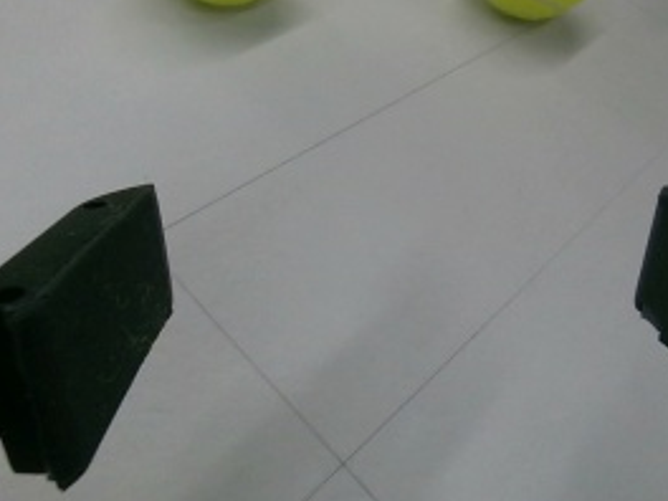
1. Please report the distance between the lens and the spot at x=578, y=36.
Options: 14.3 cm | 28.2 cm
28.2 cm
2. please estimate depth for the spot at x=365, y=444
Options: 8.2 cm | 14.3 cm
14.3 cm
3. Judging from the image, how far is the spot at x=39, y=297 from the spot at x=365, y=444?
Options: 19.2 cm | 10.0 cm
10.0 cm
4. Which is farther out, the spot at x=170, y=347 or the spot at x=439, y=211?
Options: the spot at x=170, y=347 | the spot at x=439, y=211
the spot at x=439, y=211
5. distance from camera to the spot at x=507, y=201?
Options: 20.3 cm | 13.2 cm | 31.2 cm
20.3 cm
